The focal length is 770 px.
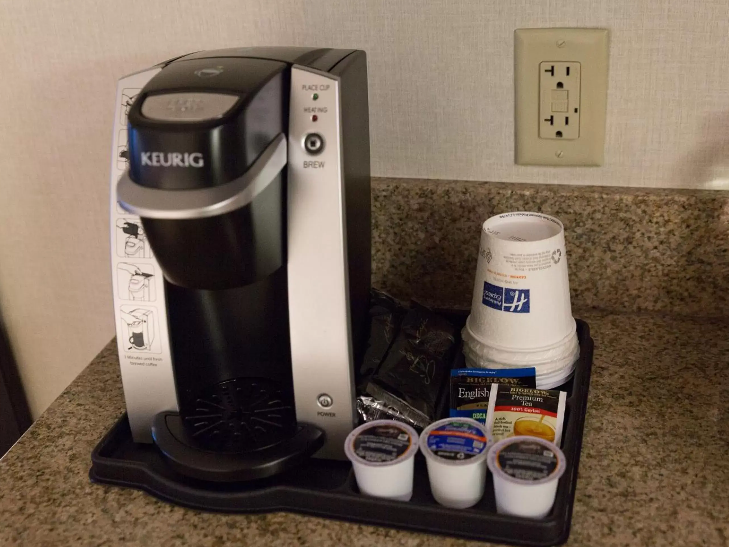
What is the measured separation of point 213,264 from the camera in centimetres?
56

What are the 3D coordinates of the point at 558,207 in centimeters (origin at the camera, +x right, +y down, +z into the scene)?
(21, -7, 84)

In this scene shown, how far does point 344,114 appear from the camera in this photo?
0.63m

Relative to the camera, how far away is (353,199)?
0.67m

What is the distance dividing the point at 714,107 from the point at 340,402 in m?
0.49

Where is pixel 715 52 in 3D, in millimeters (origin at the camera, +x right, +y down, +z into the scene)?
(349, -220, 757)

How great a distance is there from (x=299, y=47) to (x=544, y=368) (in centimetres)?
37

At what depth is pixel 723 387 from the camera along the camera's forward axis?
0.74 metres

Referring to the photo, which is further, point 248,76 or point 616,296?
point 616,296

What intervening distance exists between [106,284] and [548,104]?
2.11 feet

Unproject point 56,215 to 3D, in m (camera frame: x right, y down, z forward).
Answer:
(-0.41, -0.08, 1.04)

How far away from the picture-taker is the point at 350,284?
67 cm

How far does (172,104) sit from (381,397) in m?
0.31

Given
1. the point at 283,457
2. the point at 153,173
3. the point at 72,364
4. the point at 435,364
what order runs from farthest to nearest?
the point at 72,364 > the point at 435,364 > the point at 283,457 > the point at 153,173

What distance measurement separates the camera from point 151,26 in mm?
877

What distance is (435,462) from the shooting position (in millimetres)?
592

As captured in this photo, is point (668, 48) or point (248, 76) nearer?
point (248, 76)

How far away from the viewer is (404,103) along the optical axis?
851mm

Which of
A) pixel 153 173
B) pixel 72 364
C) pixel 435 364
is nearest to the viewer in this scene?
pixel 153 173

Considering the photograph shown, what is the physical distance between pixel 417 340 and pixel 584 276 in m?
0.23

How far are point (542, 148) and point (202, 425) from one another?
1.50 ft

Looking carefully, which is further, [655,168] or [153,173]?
[655,168]

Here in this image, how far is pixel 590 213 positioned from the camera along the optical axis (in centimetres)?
83
